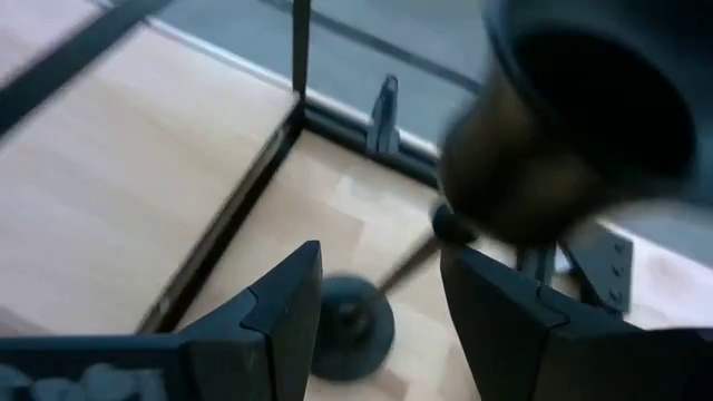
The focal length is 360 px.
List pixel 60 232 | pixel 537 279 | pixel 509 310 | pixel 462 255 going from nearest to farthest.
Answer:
pixel 509 310
pixel 462 255
pixel 60 232
pixel 537 279

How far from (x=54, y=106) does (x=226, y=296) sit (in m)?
0.163

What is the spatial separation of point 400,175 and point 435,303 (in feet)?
0.334

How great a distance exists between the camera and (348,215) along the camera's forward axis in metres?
0.274

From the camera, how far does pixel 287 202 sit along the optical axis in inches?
10.67

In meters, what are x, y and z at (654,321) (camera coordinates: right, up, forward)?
(0.227, -0.091, 0.273)

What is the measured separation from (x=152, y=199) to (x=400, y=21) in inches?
66.81

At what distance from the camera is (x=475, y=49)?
165.8cm

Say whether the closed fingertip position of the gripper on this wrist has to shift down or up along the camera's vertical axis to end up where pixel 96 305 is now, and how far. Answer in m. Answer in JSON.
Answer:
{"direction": "down", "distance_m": 0.035}

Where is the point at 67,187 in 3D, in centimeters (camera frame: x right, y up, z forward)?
(-16.6, 0.8, 20.8)

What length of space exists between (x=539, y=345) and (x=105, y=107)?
10.73 inches

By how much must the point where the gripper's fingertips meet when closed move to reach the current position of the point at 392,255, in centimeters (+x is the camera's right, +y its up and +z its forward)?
(1.7, -2.1, 15.7)

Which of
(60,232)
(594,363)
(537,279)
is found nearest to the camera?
(594,363)

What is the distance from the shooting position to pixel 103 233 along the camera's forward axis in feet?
0.654

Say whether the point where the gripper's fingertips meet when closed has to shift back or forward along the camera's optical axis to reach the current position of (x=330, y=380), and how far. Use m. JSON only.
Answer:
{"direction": "forward", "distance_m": 0.113}

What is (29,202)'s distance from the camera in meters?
0.201

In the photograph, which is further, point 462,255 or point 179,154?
point 179,154

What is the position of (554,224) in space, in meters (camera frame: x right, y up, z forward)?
(0.043, -0.005, 0.078)

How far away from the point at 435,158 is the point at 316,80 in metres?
1.240

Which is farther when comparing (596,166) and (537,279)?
(537,279)

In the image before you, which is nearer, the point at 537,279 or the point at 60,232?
the point at 60,232

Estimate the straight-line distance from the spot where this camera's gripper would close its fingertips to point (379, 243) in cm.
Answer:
16.1

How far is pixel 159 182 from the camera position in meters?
0.218

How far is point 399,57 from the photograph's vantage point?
155.8 centimetres

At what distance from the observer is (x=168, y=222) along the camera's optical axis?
208 millimetres

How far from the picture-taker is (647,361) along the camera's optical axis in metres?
0.042

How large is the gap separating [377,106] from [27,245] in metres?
0.237
